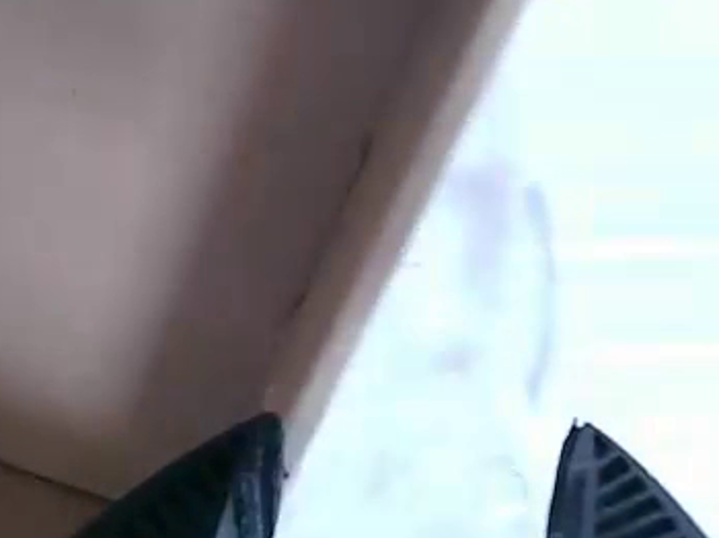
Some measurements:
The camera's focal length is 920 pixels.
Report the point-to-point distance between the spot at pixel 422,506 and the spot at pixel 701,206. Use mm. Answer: 90 millimetres
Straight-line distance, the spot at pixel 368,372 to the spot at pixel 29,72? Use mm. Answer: 91 millimetres
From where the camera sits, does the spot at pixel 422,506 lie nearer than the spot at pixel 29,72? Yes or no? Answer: No
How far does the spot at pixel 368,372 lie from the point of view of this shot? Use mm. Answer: 199 millimetres
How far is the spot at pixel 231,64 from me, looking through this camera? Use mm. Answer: 183 millimetres
